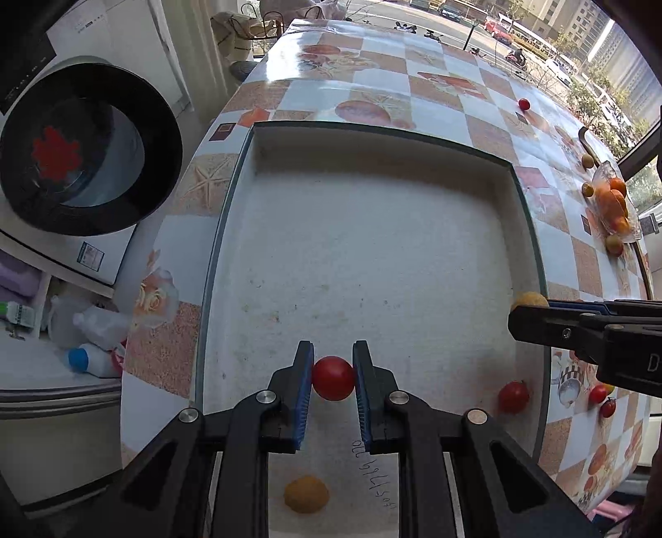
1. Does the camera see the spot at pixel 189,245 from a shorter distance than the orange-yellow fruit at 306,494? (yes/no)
No.
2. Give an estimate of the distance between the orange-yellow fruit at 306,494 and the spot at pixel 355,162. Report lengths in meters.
I'd say 0.227 meters.
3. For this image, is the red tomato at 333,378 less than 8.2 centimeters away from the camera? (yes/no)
No.
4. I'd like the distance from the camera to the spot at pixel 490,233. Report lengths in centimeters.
Roughly 17.6 centimeters.
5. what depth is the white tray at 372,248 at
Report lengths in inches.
That's 6.5 inches.
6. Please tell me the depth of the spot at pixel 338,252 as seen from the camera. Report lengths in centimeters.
The depth is 16.3 centimeters.
